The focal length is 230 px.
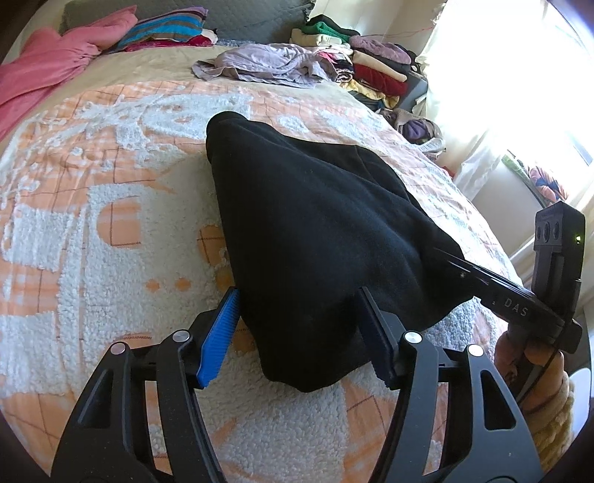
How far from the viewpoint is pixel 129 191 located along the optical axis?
0.560ft

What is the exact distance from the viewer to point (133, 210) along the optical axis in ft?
0.527

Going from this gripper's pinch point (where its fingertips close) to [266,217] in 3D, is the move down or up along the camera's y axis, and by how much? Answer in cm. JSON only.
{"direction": "up", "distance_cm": 4.5}

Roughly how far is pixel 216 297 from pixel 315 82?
2.616 feet

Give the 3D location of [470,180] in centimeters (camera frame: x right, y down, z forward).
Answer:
(117.2, -38.1, 118.0)

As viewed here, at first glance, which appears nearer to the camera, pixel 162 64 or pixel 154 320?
pixel 154 320

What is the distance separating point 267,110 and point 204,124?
0.140 meters

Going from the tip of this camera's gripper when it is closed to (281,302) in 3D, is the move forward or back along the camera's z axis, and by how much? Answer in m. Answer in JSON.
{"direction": "back", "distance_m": 0.028}

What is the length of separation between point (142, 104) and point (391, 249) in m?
0.429

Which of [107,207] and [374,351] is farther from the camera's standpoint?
[107,207]

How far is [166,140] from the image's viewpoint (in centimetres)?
23.5

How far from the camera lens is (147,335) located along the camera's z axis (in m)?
0.109

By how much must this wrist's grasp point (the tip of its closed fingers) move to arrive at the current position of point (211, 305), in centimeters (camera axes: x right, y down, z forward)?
(-5.6, 1.1, 0.8)

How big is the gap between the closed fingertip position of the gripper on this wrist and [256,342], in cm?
3.5

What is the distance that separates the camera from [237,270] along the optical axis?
12.8 cm

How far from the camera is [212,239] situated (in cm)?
17.1

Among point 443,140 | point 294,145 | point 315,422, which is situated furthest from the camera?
point 443,140

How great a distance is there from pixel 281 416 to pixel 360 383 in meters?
0.058

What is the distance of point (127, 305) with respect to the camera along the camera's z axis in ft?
0.377

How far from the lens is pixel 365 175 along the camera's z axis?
214mm

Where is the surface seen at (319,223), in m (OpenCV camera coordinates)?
(0.013, -0.008, 0.129)

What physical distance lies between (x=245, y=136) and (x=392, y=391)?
0.231 metres

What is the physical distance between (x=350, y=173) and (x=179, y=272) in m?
0.157

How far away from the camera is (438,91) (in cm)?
129.2

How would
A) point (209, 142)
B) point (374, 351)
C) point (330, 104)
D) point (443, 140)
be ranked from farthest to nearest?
point (443, 140) → point (330, 104) → point (209, 142) → point (374, 351)

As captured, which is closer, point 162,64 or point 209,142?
point 209,142

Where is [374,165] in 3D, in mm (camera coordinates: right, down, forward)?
(84, -77, 229)
